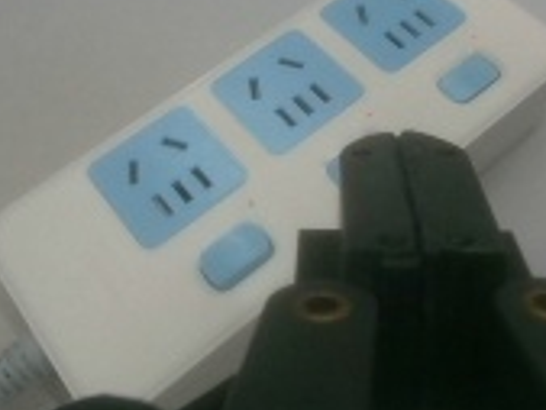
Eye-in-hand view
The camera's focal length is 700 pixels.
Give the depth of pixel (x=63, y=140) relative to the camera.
243 millimeters

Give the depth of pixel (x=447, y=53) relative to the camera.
202 millimeters

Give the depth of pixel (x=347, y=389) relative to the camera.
61 millimeters

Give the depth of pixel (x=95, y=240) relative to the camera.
189 millimeters

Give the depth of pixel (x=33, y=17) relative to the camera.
270 millimeters

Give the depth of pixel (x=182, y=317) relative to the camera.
177 millimeters

